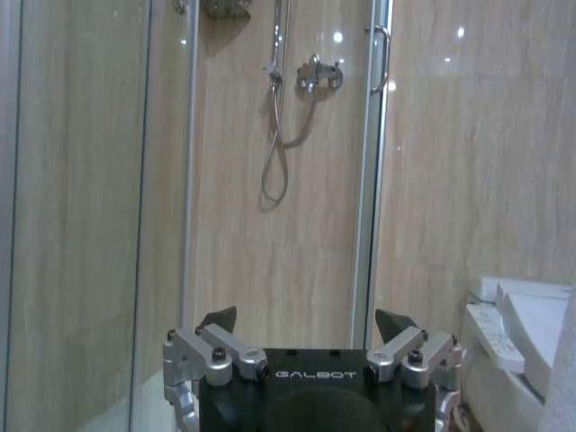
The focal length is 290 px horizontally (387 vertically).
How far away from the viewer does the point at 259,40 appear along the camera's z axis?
1.449m

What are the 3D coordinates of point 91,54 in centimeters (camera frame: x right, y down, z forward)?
(-59.6, -35.8, 86.2)

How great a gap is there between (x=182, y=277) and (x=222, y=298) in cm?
72.6

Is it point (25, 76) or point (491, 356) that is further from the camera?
point (491, 356)

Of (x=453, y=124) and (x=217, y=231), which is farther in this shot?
(x=217, y=231)

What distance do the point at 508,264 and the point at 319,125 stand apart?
0.915 meters

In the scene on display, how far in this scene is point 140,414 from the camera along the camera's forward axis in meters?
0.695

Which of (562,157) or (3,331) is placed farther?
(562,157)

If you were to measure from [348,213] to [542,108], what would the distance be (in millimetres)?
832

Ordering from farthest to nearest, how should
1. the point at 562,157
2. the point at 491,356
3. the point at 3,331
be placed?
the point at 562,157, the point at 491,356, the point at 3,331

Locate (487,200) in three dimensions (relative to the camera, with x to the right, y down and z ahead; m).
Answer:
(0.812, -0.051, 1.224)

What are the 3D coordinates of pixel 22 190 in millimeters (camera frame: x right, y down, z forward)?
(-653, -47, 704)

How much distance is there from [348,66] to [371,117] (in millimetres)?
526

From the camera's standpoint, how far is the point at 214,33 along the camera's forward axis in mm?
1496

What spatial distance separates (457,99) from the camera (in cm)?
125.6

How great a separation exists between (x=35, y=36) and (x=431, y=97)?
53.36 inches

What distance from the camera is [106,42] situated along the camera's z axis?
2.993ft

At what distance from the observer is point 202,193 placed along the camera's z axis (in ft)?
4.907

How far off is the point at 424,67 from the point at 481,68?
0.228m

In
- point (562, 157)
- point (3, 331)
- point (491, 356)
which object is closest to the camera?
point (3, 331)

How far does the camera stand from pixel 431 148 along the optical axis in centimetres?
127.5

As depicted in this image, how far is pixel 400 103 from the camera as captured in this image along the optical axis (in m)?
1.305

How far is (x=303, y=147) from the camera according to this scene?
4.573ft
